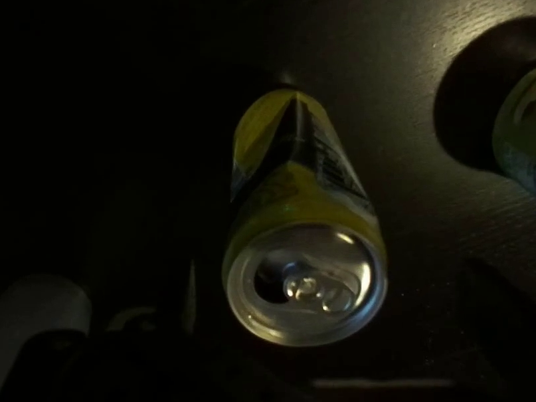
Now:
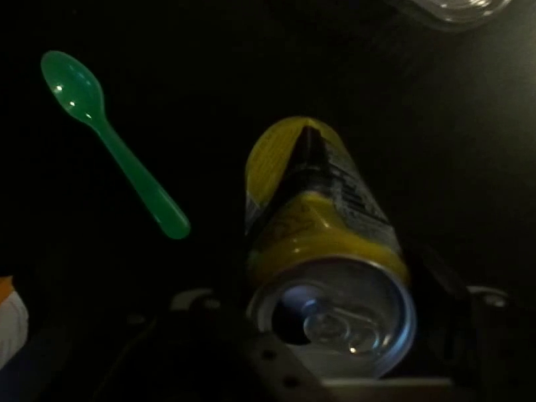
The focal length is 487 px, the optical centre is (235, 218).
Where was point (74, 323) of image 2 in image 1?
out of view
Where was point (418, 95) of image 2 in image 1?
[249, 40]
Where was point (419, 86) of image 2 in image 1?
[253, 29]
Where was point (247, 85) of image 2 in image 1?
out of view
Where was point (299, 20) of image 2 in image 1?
out of view
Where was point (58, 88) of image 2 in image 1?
out of view
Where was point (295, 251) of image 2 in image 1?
moved
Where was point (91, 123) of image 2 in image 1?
out of view
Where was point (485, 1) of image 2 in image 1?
out of view
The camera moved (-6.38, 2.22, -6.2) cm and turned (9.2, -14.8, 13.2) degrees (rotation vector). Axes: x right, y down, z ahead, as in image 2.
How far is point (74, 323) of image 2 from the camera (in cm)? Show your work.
Match in image 1: out of view, so can't triangulate
Estimated depth: about 42.3 cm
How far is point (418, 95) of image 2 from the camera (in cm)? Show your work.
Match in image 1: (249, 40)
Lens distortion: small
Without the rotation = (249, 40) rotated by (-9.2, 14.8, -13.2) degrees = (342, 107)
Shift in x = 342 - 418 = -76 px
Pixels from centre = 342 - 235 = 107 px
Depth = (focal length * move right - pixels from centre * move ahead) / shift = (487 * (-6.38) - 107 * (-6.2)) / (-76) = (-3107.06 - (-663.4)) / (-76) = -2443.66 / (-76) = 32.2 cm
